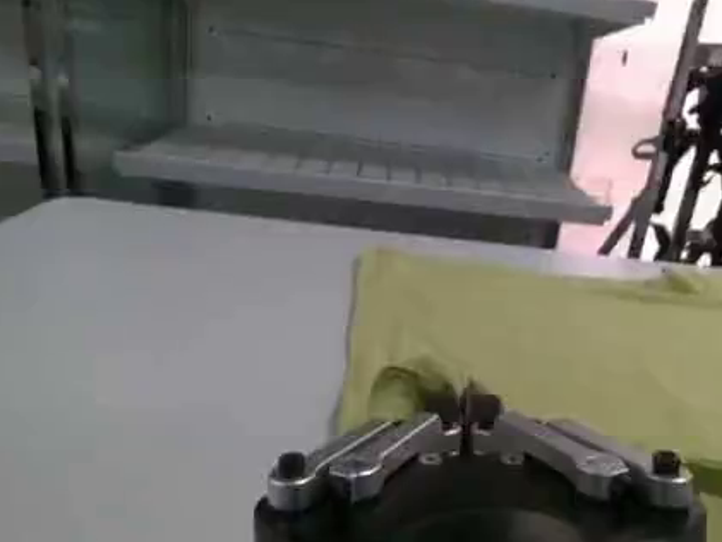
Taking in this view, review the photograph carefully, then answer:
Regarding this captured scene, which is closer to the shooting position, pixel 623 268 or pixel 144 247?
pixel 144 247

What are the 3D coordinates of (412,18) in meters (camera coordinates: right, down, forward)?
(0.117, -0.568, 1.256)

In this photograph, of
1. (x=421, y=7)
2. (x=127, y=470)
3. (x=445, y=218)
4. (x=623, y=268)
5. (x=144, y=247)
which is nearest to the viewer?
(x=127, y=470)

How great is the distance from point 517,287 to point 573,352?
0.349 feet

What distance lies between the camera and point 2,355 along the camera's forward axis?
0.318 meters

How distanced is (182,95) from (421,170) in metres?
0.586

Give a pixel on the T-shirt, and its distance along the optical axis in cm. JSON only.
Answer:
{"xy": [649, 371], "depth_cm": 35.1}

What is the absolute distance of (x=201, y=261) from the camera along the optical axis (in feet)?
1.505

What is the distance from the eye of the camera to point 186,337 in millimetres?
351

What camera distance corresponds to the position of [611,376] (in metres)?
0.343

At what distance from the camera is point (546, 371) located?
0.342m

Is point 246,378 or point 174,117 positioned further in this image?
point 174,117

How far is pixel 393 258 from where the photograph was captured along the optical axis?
498mm

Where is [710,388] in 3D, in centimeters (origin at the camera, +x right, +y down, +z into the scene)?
(22.3, 7.5, 33.7)

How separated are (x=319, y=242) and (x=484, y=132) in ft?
3.056

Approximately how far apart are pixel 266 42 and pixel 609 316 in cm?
110.0

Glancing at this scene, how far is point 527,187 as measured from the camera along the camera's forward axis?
1086 mm

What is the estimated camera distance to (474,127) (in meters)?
1.334
